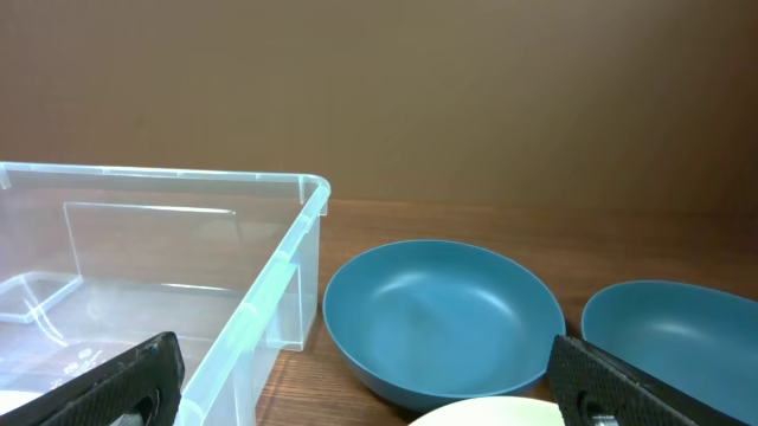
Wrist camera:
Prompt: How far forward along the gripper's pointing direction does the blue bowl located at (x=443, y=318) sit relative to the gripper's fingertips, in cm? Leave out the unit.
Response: 22.8

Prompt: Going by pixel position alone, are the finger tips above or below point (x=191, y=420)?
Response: above

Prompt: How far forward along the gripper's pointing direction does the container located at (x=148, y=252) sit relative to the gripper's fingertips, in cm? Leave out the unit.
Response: 27.6

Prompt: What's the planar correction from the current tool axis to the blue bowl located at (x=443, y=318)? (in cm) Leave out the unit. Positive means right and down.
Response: [6.5, 18.1]

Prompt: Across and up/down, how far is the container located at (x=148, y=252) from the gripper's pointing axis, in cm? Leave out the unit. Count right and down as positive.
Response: [-24.2, 13.6]

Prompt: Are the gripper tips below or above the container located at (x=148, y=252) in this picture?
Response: below

